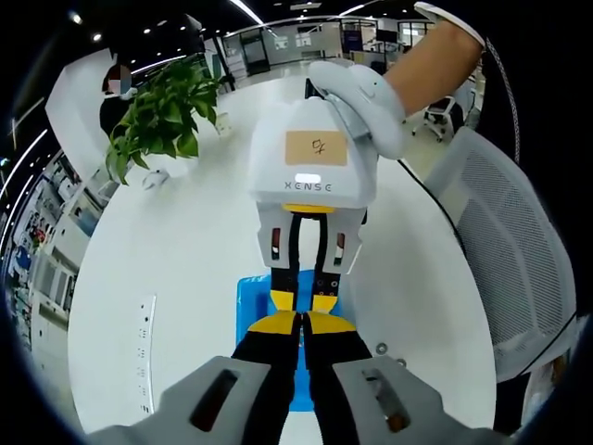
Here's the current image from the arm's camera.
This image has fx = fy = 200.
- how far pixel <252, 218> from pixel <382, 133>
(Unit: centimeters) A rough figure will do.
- ~32 cm
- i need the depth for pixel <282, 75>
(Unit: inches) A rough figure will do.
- ~148 in
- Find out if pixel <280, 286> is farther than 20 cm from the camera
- No
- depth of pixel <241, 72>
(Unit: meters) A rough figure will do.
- ~4.23 m
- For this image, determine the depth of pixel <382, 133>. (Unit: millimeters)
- ~78 mm
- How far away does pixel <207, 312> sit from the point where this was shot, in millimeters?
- ~262 mm
